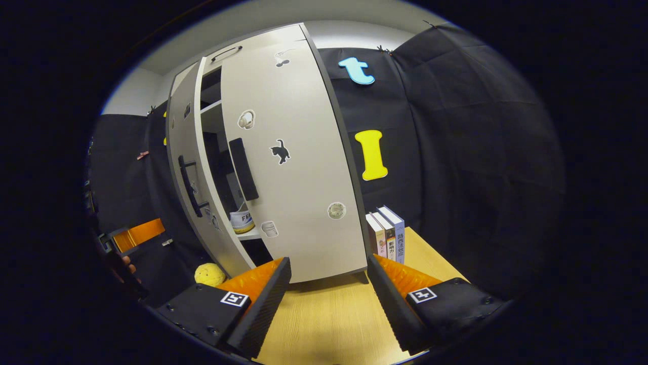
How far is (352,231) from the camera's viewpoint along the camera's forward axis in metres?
0.40

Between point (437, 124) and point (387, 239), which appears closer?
point (387, 239)

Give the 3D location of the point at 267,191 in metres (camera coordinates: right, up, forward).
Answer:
(-0.123, -0.011, 0.327)

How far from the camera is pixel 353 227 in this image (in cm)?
39.3

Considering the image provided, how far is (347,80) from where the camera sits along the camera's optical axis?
2.458 feet

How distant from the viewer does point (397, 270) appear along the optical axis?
97 millimetres

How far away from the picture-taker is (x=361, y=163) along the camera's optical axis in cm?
83.8

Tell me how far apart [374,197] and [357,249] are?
530 mm

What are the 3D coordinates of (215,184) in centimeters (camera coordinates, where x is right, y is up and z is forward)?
(-44.5, 0.9, 54.6)

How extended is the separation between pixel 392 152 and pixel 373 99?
1.239 feet

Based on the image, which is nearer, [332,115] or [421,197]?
[332,115]

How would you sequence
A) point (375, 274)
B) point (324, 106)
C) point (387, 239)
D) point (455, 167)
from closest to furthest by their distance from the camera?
point (375, 274) < point (324, 106) < point (387, 239) < point (455, 167)

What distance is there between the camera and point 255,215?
1.095 feet

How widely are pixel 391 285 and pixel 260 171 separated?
316mm

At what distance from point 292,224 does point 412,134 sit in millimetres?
934

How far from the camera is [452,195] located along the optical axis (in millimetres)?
716

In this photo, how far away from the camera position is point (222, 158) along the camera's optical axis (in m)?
0.62
